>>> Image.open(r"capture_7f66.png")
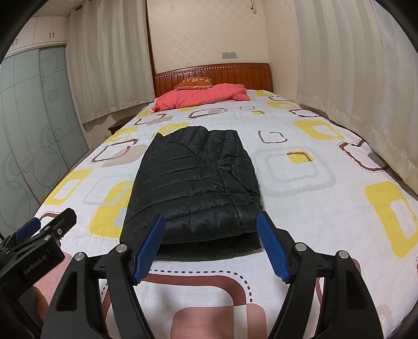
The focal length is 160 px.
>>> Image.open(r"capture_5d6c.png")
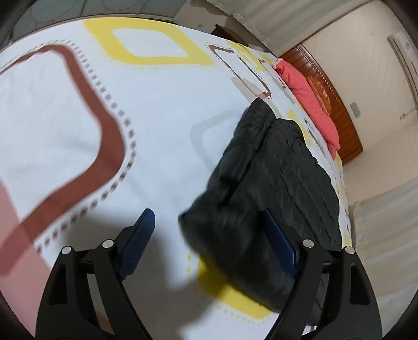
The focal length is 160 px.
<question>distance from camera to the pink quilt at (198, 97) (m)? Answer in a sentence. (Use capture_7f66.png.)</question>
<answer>It's about 1.27 m away.</answer>
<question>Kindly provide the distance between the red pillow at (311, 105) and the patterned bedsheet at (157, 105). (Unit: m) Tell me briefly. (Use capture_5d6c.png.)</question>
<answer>Estimated: 1.22 m.</answer>
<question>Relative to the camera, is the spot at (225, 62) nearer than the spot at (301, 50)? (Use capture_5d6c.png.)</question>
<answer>Yep.</answer>
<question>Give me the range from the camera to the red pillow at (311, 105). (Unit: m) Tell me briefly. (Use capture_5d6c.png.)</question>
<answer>Approximately 0.96 m.</answer>
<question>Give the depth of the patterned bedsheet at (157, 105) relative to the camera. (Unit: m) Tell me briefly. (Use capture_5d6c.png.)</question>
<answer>Looks like 0.16 m.</answer>
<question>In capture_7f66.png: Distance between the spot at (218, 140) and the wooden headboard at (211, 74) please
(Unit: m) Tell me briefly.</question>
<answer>Straight line: 1.58 m.</answer>
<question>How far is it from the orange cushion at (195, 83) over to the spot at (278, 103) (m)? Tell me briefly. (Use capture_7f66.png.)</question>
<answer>Roughly 0.77 m in a straight line.</answer>
